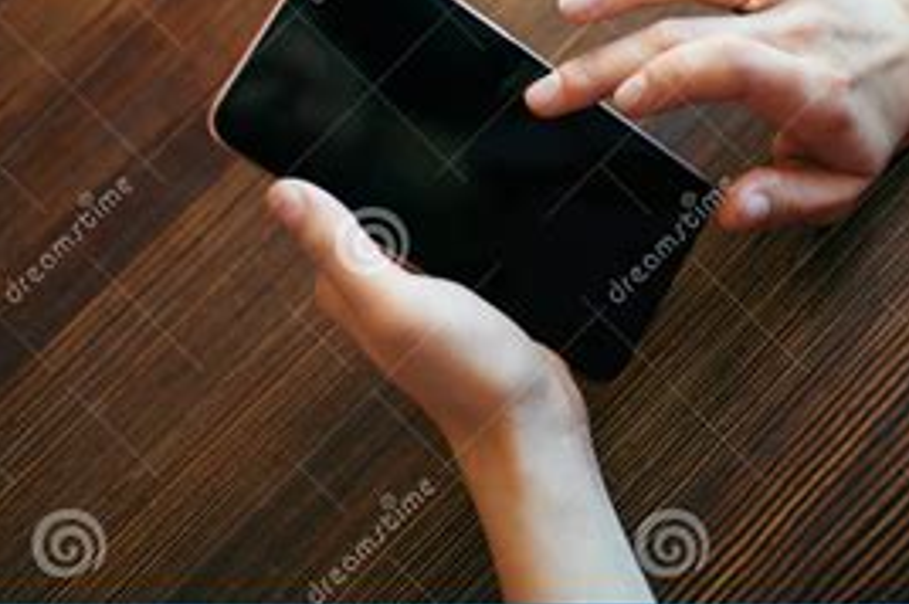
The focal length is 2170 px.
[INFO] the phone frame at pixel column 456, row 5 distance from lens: 0.734 metres
